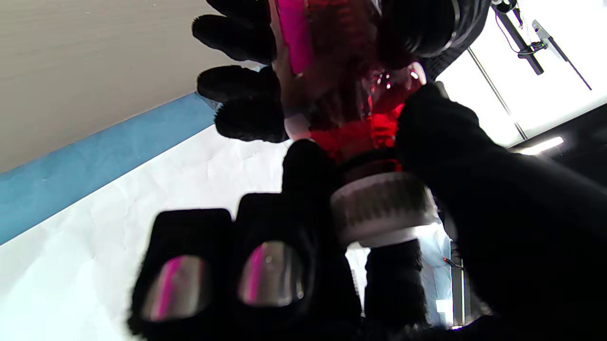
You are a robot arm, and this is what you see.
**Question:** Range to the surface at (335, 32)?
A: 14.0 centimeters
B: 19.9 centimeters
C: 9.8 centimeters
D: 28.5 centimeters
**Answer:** C

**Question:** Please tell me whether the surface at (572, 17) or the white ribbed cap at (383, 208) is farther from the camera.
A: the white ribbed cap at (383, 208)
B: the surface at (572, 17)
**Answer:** B

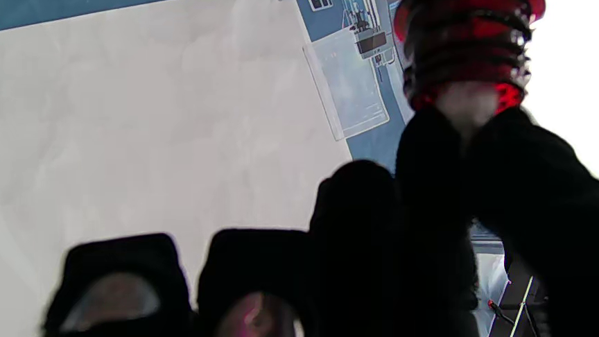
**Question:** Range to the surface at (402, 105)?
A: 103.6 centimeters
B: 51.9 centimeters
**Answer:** A

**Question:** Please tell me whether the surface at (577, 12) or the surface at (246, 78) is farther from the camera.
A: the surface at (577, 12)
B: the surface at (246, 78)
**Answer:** A

